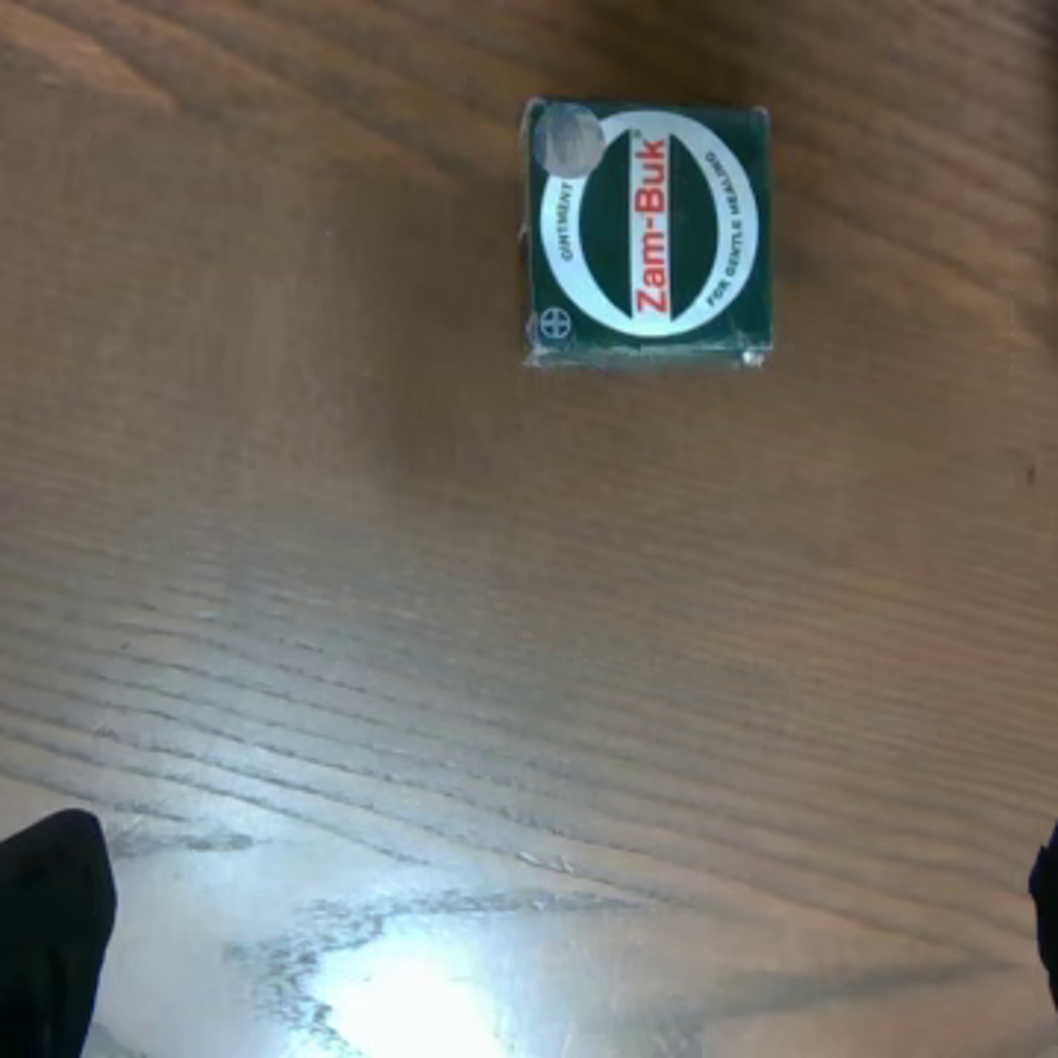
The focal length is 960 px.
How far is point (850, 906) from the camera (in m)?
0.277
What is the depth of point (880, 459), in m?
0.274
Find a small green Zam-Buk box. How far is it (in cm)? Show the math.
Position in the image: (650, 174)
Endpoints: (648, 107), (648, 365)
Size in pixels = 365 - 107 = 258 px
Physical size: about 6.4 cm
Distance = focal length * physical size / size in pixels = 960 * 6.4 / 258 = 23.8 cm
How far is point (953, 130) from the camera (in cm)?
27.5
